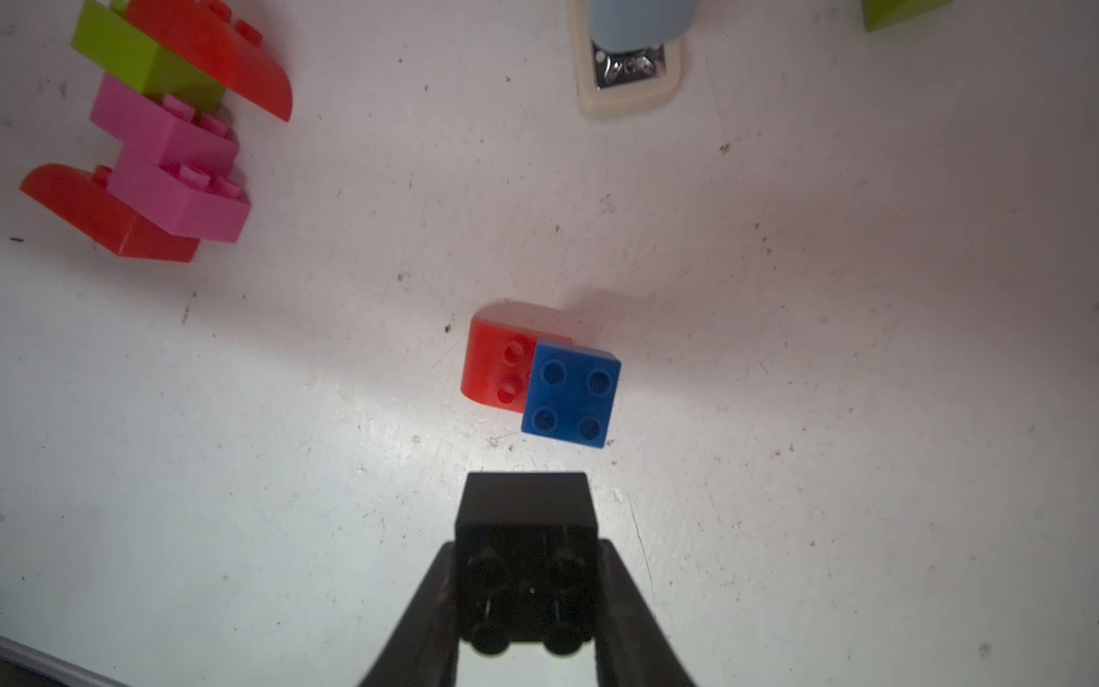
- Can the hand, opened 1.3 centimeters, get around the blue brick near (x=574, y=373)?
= No.
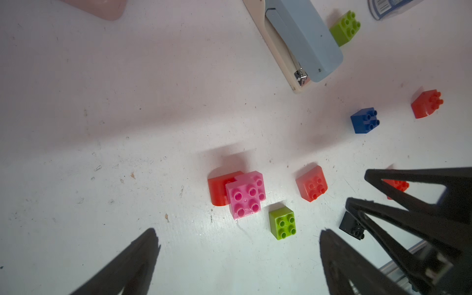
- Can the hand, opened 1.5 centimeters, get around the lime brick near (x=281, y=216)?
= No.
